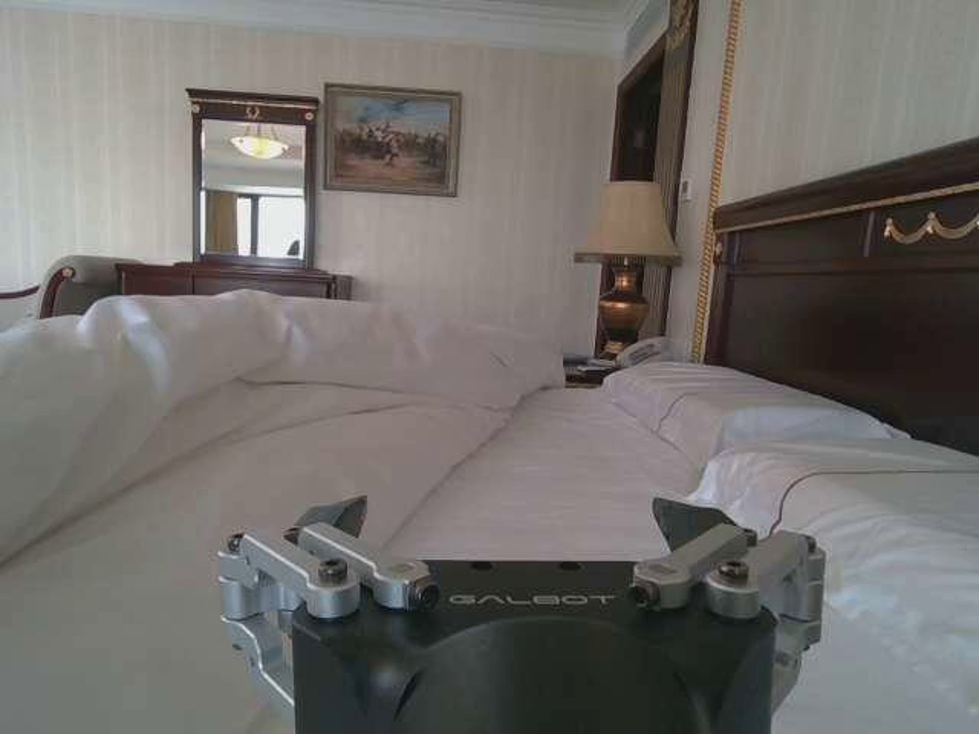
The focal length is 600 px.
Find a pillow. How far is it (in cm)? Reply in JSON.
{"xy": [709, 409], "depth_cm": 121.7}
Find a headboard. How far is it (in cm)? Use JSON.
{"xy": [845, 298], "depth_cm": 135.5}
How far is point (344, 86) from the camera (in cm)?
347.4
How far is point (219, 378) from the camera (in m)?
0.604
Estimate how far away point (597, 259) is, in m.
2.450
